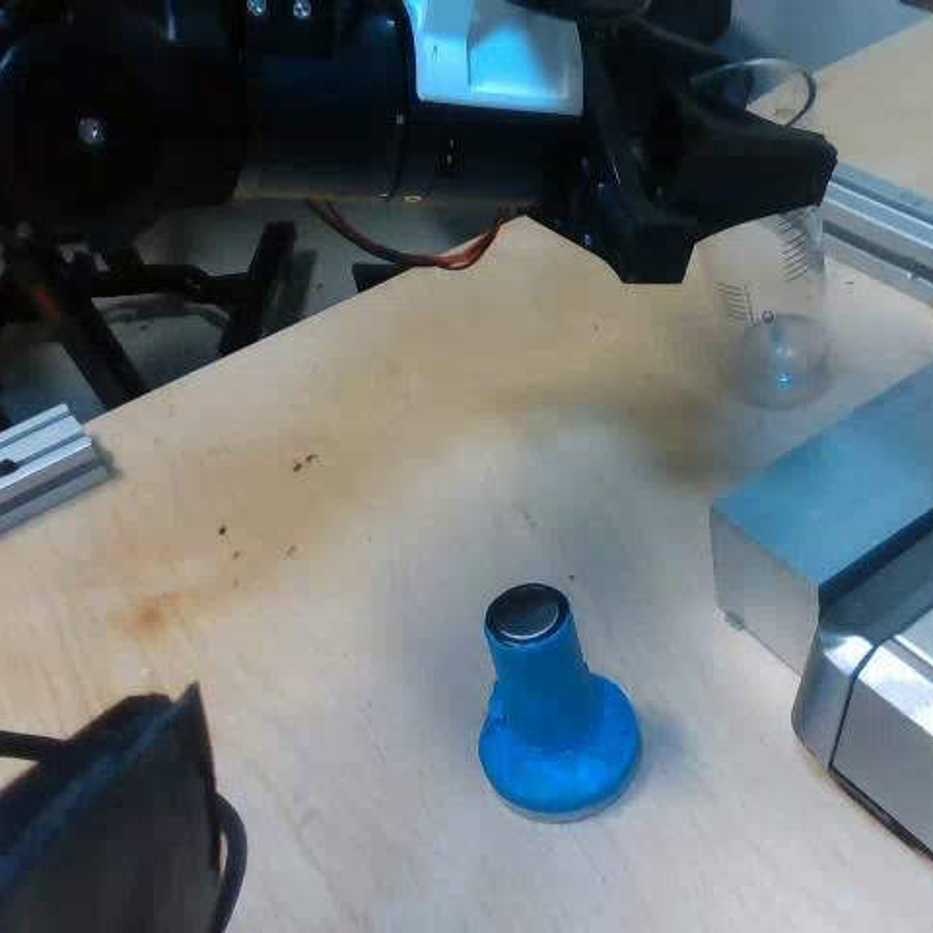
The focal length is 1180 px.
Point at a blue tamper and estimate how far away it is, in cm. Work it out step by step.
Pixel: (560, 737)
Edges: (479, 745), (595, 674)
Apparent size = √((595 − 479)² + (745 − 674)²) = 136 px
Real size ≈ 4.4 cm
Depth = focal length × real size / apparent size = 1180 × 4.4 / 136 = 38.2 cm
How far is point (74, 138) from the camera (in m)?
0.26
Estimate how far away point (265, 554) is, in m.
0.47
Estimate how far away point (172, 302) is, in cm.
200.3
